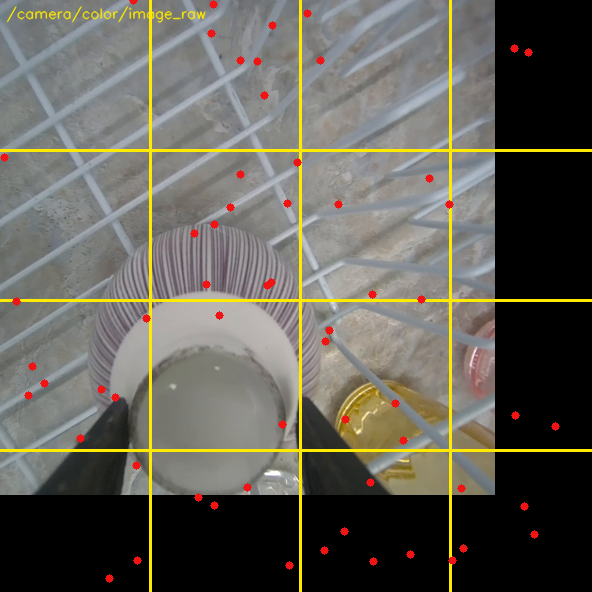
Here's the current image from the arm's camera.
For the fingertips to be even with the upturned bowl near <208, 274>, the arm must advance 3.1 centimetres.
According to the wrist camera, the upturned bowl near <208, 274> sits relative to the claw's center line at 3.3 centimetres up.
